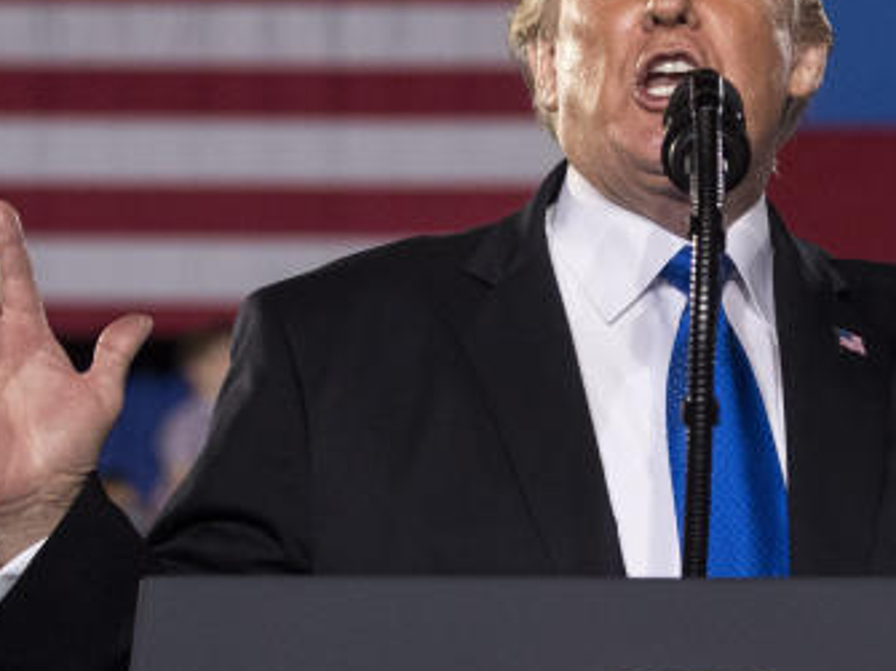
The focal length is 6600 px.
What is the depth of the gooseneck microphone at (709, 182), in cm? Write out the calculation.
Opposite edges: (705, 68), (705, 576)
True size across the line of sight ≈ 26.5 cm
Size in pixels = 576 - 68 = 508 px
Depth = focal length · true size / size in pixels = 6600 · 26.5 / 508 = 344.3 cm
